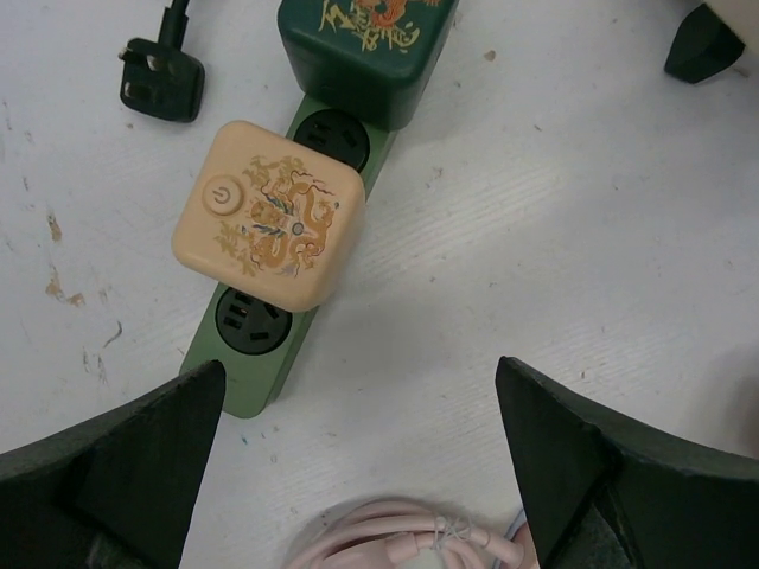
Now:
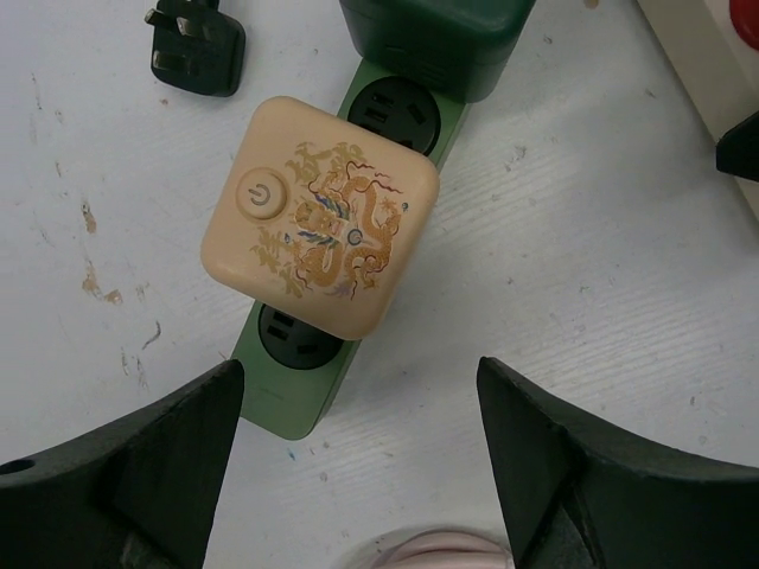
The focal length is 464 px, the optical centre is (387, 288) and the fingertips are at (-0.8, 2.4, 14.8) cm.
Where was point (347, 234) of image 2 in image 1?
[292, 227]
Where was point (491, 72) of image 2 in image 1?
[405, 108]
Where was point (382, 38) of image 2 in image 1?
[319, 79]
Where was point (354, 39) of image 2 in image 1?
[297, 79]
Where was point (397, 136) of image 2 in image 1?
[334, 156]
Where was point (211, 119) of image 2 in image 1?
[173, 141]
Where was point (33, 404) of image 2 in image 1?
out of view
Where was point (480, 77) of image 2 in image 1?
[397, 111]
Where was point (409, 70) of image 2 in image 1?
[342, 104]
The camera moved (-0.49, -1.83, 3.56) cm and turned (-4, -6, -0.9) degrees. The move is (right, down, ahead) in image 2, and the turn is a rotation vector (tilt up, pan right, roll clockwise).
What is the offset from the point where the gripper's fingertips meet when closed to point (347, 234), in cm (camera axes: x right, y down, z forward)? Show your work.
Same point in image 1: (292, 227)
Lens distortion: small
With the camera's turn undone = (292, 227) rotated by (4, 6, 0.9) degrees = (342, 194)
Parallax in y = 194 - 234 = -40 px
Pixels from centre = 194 - 288 = -94 px
Depth = (focal length * move down - pixels from centre * move ahead) / parallax = (464 * (-1.83) - (-94) * 3.56) / (-40) = (-849.12 - (-334.64)) / (-40) = -514.48 / (-40) = 12.9 cm
Right of the camera = (x - centre x) * depth / focal length = (347 - 387) * 12.9 / 464 = -1.1 cm
Down from the camera = (y - centre y) * depth / focal length = (234 - 288) * 12.9 / 464 = -1.5 cm
From the fingertips = (right, down, depth) - fingertips = (-1.1, -1.5, 12.9) - (-0.8, 2.4, 14.8) = (-0.3, -3.9, -1.9) cm
Between the fingers? no
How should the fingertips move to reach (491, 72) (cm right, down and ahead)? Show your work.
Same point in image 1: (405, 108)
Lens distortion: small
With the camera's turn undone = (405, 108) rotated by (4, 6, 0.9) degrees = (459, 68)
Parallax in x = 459 - 491 = -32 px
Pixels from centre = 459 - 387 = 72 px
Depth = (focal length * move right - pixels from centre * move ahead) / parallax = (464 * (-0.49) - 72 * 3.56) / (-32) = (-227.36 - 256.32) / (-32) = -483.68 / (-32) = 15.1 cm
Right of the camera = (x - centre x) * depth / focal length = (491 - 387) * 15.1 / 464 = 3.4 cm
Down from the camera = (y - centre y) * depth / focal length = (72 - 288) * 15.1 / 464 = -7.0 cm
From the fingertips = (right, down, depth) - fingertips = (3.4, -7.0, 15.1) - (-0.8, 2.4, 14.8) = (4.2, -9.4, 0.3) cm
Between the fingers? no
